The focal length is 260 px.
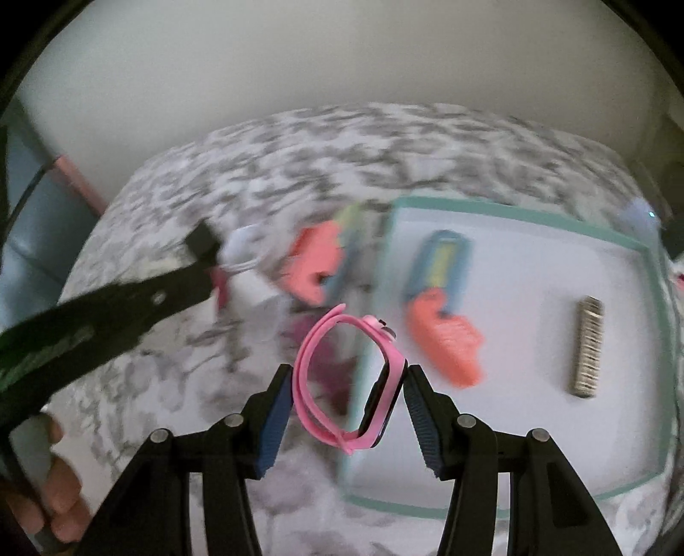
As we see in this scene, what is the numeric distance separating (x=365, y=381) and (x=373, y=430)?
0.059 metres

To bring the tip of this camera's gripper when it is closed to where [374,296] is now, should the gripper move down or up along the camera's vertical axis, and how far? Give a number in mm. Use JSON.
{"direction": "up", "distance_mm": 40}

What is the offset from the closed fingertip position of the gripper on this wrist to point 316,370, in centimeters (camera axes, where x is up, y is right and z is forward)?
(-1.3, -2.3, 5.5)

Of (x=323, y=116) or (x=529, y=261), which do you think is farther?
(x=323, y=116)

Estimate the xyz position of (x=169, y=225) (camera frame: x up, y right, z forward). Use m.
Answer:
(0.118, -0.275, 0.326)

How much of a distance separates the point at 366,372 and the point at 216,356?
141 mm

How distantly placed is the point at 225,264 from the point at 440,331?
0.623 ft

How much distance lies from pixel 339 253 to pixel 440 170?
15.6cm

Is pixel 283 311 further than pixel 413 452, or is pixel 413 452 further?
pixel 283 311

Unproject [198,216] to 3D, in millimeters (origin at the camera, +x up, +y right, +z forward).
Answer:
(120, -210, 315)

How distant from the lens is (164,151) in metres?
0.555

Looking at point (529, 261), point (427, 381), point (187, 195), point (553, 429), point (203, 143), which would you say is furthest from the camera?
point (203, 143)

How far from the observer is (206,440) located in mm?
62

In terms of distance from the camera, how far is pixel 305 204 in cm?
27.1

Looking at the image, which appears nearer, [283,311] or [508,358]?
[508,358]

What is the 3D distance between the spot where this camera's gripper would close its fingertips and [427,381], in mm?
45

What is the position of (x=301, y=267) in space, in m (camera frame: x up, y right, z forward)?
(0.025, -0.034, 0.195)

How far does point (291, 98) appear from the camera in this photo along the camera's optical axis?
0.413m

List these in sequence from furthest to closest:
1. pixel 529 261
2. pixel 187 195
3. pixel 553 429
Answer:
pixel 187 195 > pixel 529 261 > pixel 553 429

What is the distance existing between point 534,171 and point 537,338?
0.210m

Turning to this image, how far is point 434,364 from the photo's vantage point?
0.172 m

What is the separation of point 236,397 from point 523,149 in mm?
436

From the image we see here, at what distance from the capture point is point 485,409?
15.0 cm

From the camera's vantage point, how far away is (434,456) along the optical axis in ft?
0.223

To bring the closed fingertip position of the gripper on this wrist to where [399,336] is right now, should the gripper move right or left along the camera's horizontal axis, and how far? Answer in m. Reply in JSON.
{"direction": "right", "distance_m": 0.036}

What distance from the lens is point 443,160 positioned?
10.06 inches

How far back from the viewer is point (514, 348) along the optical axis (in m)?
0.161
